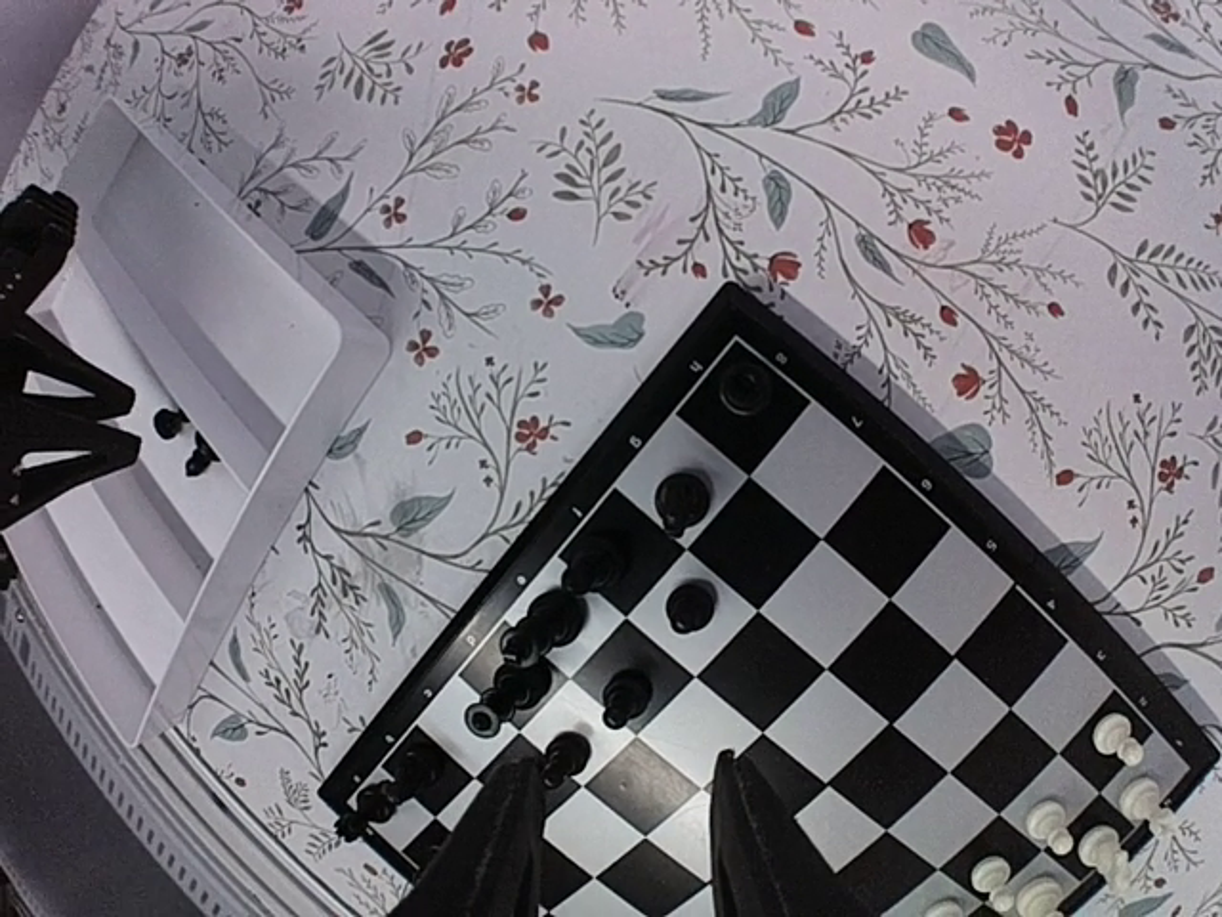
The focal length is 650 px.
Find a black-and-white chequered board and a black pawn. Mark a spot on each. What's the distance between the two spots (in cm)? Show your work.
Black-and-white chequered board: pixel (909, 669), depth ≈ 19.7 cm
Black pawn: pixel (694, 600), depth ≈ 21.0 cm
Difference across the image ≈ 7.7 cm
Depth difference = 21.0 - 19.7 = 1.3 cm
Straight-line distance = √(difference across the image² + depth difference²) = √(7.7² + 1.3²) = 7.8 cm
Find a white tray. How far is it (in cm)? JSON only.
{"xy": [180, 295], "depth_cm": 28.1}
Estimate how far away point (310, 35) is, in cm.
26.6
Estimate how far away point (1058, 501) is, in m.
0.199
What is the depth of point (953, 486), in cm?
19.4
